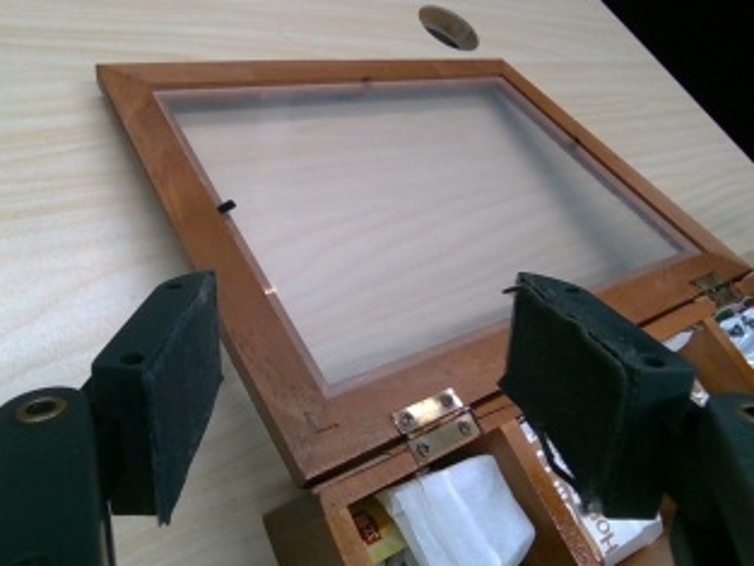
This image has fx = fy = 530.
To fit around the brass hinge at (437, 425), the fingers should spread 1.5 cm.
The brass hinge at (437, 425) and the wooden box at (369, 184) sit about 14.7 cm from each other.
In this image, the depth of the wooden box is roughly 26.4 cm.
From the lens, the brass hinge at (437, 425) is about 14.9 cm away.
